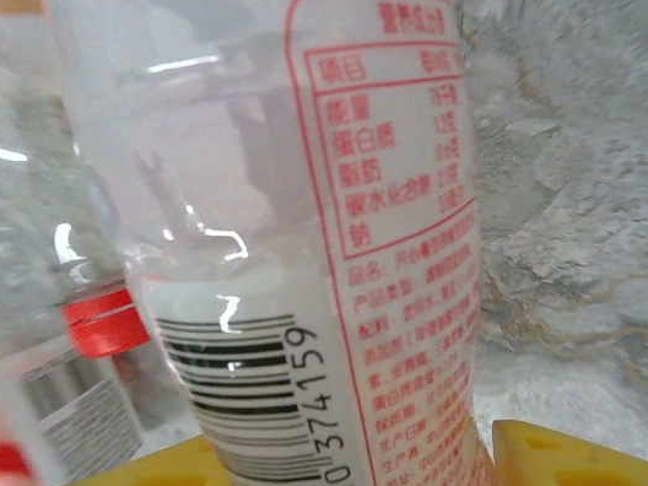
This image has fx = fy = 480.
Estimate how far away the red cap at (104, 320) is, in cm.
14.1
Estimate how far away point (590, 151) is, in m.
0.148
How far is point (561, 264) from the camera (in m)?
0.156
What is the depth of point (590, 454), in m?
0.074
